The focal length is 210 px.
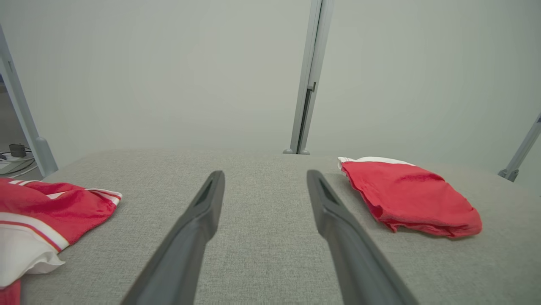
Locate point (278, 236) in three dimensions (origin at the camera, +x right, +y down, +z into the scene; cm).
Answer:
(0.9, 9.3, 25.3)

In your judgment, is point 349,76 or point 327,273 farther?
point 349,76

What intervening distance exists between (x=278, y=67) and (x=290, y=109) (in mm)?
149

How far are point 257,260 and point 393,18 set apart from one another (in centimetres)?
83.1

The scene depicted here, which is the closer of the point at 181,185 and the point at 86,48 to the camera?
the point at 181,185

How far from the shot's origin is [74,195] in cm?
24.8

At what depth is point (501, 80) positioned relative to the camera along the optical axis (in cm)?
75.2

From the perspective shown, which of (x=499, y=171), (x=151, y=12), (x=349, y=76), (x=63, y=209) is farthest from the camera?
(x=499, y=171)

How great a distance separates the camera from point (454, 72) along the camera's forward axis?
74.1cm

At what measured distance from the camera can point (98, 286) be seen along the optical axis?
0.184 m

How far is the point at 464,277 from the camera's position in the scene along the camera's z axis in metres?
0.223

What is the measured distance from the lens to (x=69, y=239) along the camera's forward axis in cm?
21.5

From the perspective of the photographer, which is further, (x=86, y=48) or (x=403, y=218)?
(x=86, y=48)

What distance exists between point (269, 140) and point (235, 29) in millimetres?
394

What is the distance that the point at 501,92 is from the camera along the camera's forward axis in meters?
0.774

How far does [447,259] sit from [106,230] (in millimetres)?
411

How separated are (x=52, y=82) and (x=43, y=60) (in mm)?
69

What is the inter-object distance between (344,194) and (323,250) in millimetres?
128

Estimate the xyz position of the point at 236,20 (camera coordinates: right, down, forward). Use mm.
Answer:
(-110, -435, 636)

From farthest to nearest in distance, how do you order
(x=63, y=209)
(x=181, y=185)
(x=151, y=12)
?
(x=151, y=12)
(x=181, y=185)
(x=63, y=209)

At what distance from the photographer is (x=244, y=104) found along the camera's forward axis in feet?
2.482

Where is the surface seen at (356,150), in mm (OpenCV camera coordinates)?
(356, -44, 872)

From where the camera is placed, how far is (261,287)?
19.9 centimetres
